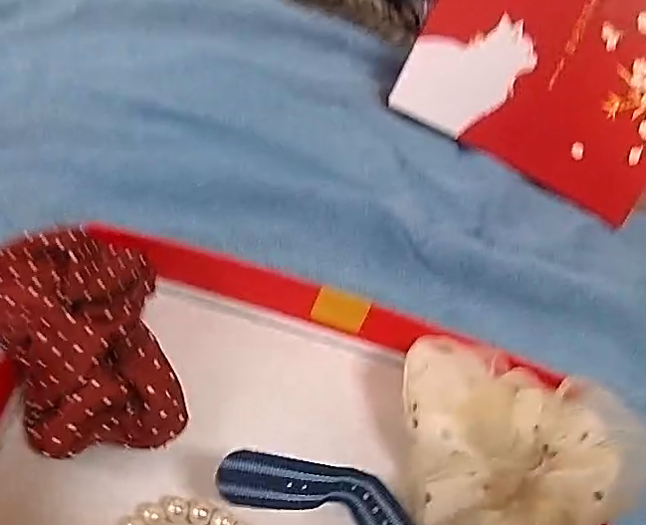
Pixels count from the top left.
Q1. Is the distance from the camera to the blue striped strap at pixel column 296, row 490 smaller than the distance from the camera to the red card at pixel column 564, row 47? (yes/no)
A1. Yes

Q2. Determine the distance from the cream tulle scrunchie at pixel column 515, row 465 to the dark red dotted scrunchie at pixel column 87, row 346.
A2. Best guess: 17.7 cm.

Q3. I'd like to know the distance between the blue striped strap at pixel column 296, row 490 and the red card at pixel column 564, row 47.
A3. My estimate is 42.1 cm.

